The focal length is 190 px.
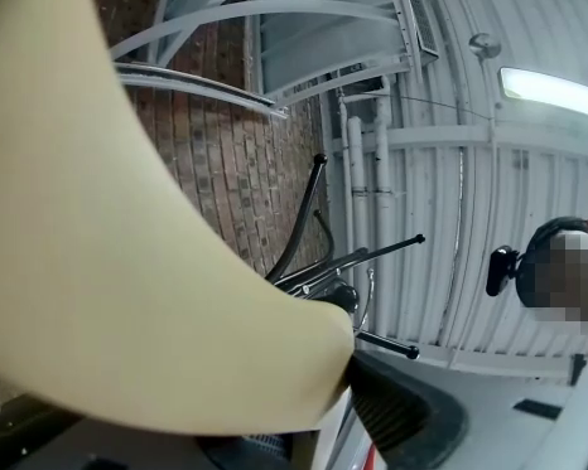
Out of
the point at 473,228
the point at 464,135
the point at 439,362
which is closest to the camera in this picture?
the point at 464,135

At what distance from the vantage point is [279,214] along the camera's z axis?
38.45 inches

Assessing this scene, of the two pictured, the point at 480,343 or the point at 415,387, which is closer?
the point at 415,387

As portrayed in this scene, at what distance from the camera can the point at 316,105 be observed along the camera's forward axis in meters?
1.212

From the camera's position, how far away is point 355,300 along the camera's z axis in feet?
0.438

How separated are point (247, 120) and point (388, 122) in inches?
36.12

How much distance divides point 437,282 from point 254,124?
175.0 cm

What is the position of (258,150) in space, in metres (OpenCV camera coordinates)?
(-0.167, -0.383, 0.851)

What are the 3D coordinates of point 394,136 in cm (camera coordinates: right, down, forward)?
(66.7, -70.4, 115.4)

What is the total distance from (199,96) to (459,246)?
182.5 centimetres

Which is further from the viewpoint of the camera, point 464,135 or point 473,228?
point 473,228

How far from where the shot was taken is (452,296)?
125.5 cm

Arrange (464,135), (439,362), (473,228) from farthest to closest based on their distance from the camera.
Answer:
(439,362), (473,228), (464,135)

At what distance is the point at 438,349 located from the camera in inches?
52.40

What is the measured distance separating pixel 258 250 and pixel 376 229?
2.732 feet

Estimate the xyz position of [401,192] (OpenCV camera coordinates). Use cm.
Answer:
(85.0, -36.4, 137.8)

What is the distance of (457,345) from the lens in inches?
43.42

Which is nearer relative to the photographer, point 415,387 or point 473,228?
point 415,387

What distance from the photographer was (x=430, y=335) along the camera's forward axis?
1.431m

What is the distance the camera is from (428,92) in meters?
1.076

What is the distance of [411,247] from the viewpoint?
4.646ft

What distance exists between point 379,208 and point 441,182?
23.95 inches

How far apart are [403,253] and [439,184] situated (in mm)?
649
